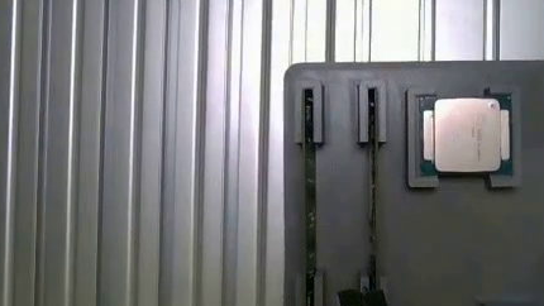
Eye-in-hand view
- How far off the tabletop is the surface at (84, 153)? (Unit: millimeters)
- 0 mm
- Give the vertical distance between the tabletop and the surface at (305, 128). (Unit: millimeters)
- 27 mm
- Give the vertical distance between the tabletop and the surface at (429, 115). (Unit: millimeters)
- 20 mm
